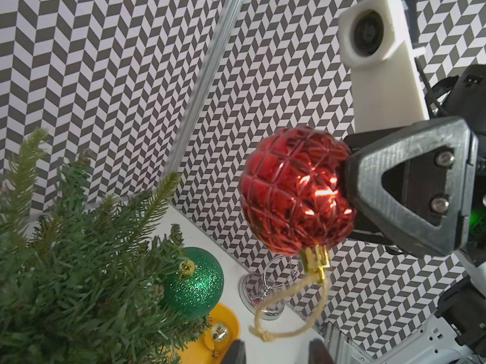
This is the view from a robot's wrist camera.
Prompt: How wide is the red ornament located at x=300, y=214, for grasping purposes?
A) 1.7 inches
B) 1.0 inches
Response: A

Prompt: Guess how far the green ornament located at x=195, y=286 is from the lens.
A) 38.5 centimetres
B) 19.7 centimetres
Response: B

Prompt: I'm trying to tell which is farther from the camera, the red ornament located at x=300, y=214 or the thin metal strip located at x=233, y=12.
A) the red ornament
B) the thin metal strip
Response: B

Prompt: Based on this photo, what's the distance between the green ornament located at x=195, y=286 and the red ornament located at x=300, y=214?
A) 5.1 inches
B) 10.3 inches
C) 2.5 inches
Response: A

